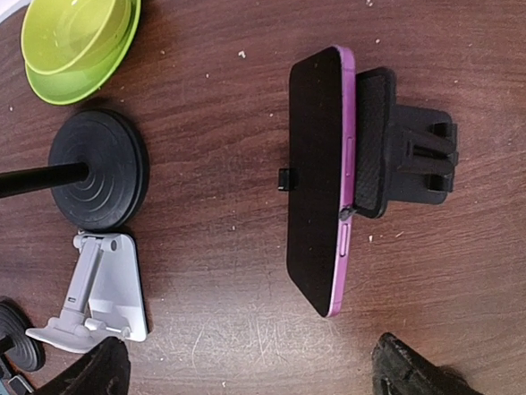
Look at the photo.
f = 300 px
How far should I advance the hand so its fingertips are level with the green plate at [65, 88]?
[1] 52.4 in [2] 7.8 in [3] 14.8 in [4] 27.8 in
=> [2]
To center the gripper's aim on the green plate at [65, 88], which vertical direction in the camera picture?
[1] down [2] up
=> [2]
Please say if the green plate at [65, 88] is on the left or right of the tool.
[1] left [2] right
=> [1]
